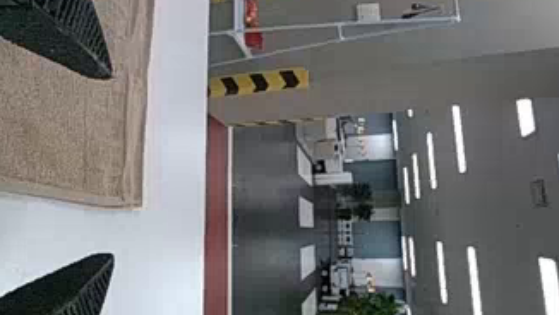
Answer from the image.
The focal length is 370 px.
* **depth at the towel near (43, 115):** 0.3 m.
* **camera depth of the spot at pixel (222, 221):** 3.0 m.
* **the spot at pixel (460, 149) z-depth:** 6.1 m.
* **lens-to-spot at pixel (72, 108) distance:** 0.3 m.
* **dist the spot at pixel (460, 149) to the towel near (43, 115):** 6.6 m.
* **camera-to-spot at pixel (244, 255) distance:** 3.5 m.
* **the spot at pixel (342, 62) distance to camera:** 2.2 m.
